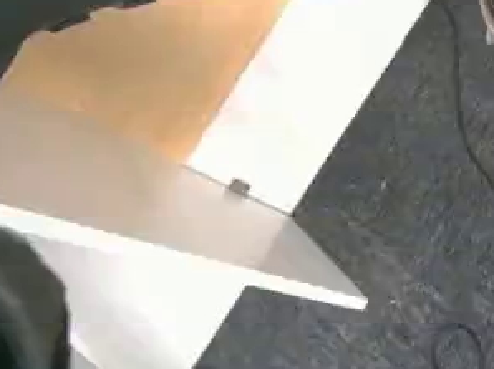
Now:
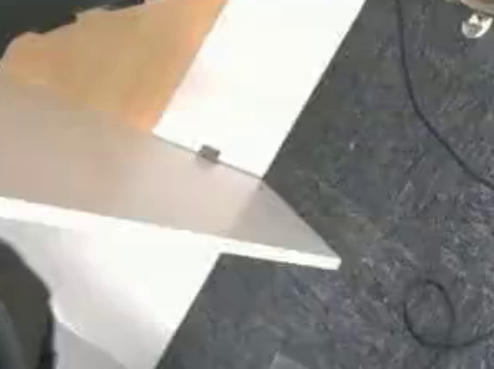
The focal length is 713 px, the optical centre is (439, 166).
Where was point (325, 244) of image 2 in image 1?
[352, 283]
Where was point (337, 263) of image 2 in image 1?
[364, 304]
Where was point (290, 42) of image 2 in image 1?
[326, 79]
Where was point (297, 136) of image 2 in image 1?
[327, 174]
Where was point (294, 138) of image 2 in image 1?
[324, 175]
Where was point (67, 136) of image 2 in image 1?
[103, 161]
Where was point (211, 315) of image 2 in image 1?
[230, 352]
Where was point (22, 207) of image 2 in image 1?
[60, 228]
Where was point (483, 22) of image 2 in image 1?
out of view
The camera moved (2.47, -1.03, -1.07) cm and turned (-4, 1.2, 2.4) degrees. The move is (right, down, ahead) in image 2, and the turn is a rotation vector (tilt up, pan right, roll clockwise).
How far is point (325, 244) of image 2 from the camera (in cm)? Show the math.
Same point in image 1: (352, 283)
Lens distortion: small
Without the rotation = (352, 283) rotated by (4, -1.2, -2.4) degrees = (342, 236)
Parallax in x = 342 - 325 = 17 px
Pixels from centre = 342 - 439 = -97 px
Depth = (focal length · move right - pixels from centre · move ahead) / parallax = (713 · 2.47 - (-97) · (-1.07)) / 17 = (1761.11 - 103.79) / 17 = 1657.32 / 17 = 97.5 cm
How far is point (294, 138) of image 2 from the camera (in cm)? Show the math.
Same point in image 1: (324, 175)
Lens distortion: small
Without the rotation = (324, 175) rotated by (4, -1.2, -2.4) degrees = (308, 130)
Parallax in x = 308 - 294 = 14 px
Pixels from centre = 308 - 439 = -131 px
Depth = (focal length · move right - pixels from centre · move ahead) / parallax = (713 · 2.47 - (-131) · (-1.07)) / 14 = (1761.11 - 140.17) / 14 = 1620.94 / 14 = 115.8 cm
